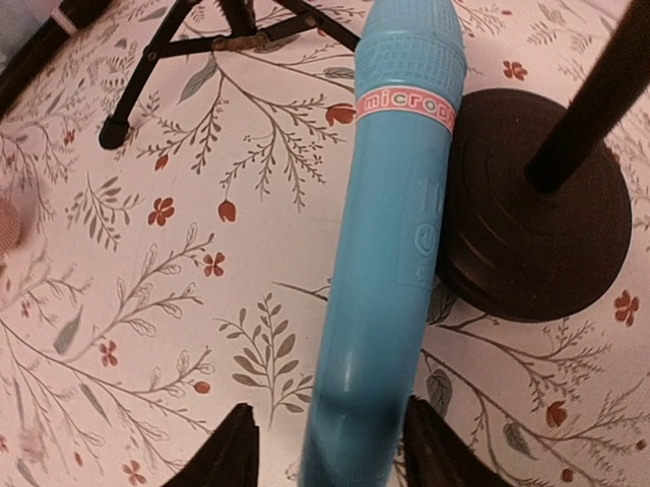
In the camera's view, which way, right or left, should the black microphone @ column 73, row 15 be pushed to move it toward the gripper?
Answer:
right
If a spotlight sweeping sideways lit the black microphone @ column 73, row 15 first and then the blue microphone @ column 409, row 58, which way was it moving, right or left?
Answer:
right
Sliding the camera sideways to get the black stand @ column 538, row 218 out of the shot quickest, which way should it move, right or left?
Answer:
left
